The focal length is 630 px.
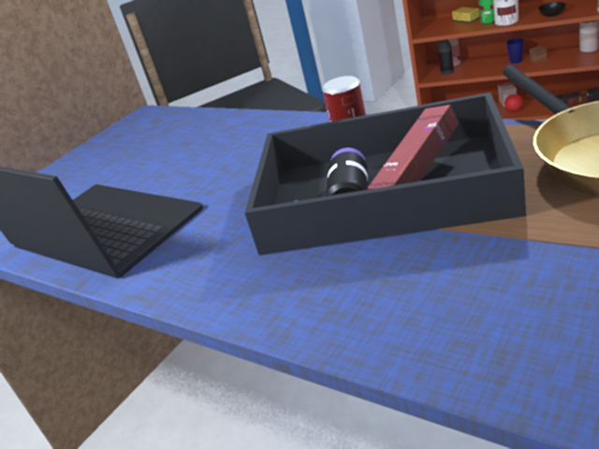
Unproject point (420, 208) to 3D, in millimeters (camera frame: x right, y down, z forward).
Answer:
(166, -22, 868)

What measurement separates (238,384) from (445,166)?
0.929 meters

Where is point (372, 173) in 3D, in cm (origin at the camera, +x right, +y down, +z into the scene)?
(12.2, -8.5, 105.4)

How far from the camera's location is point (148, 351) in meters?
1.778

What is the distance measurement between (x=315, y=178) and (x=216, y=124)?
0.414m

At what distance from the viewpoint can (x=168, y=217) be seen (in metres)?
1.078

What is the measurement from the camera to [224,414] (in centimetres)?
160.2

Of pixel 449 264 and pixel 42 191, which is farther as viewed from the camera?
pixel 42 191

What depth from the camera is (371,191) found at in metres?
0.865

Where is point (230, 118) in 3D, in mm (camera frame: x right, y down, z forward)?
(-155, -239, 1425)

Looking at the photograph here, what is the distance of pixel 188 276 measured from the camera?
0.935 metres

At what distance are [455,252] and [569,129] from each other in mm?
321

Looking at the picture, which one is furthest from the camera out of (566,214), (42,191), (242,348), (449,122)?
(449,122)

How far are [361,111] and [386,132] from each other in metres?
0.062

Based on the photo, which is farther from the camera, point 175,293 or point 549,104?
point 549,104

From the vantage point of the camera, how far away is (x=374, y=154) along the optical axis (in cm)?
110.7

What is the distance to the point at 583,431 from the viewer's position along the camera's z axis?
0.575 meters

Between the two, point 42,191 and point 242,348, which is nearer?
point 242,348

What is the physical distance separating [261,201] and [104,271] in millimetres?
268

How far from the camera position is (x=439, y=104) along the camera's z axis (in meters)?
1.046

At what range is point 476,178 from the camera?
836 mm

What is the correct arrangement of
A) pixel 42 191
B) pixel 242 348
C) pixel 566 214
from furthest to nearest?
1. pixel 42 191
2. pixel 566 214
3. pixel 242 348

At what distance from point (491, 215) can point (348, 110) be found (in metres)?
0.343
